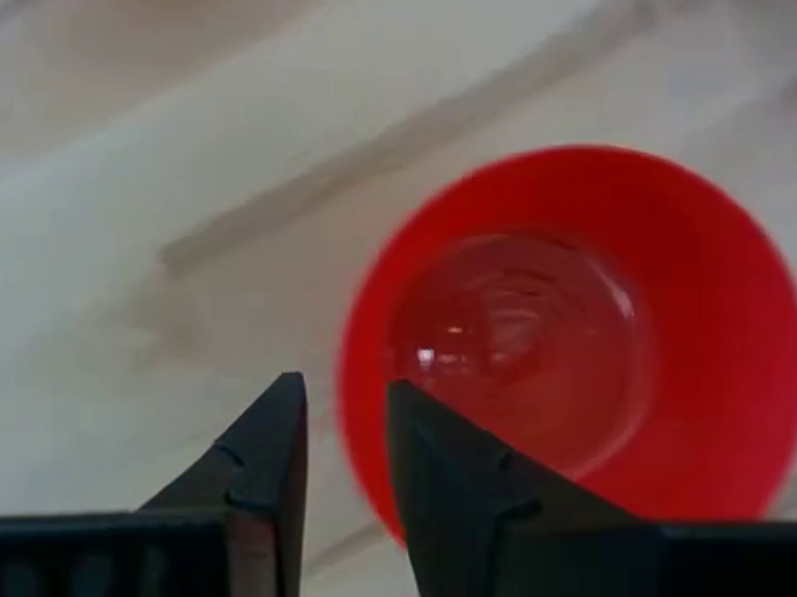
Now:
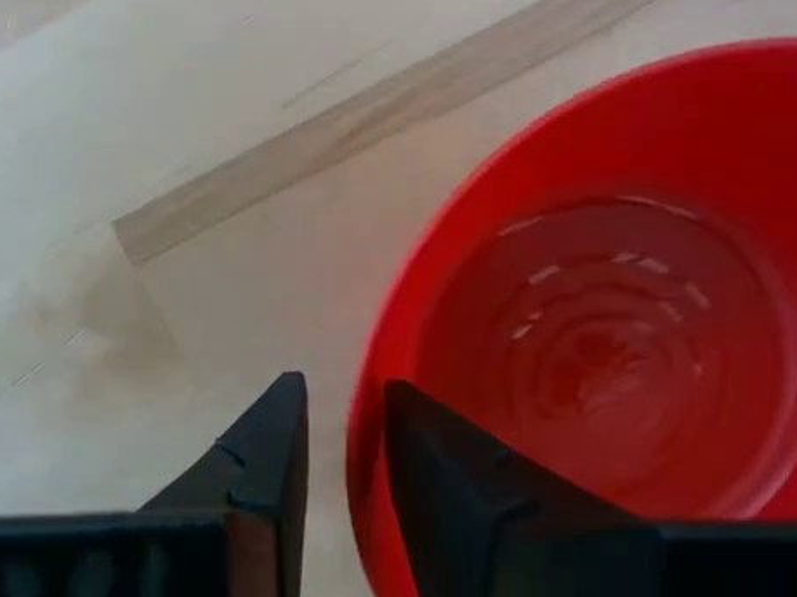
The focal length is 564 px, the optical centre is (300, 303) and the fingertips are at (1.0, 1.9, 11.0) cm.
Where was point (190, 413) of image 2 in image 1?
[203, 395]
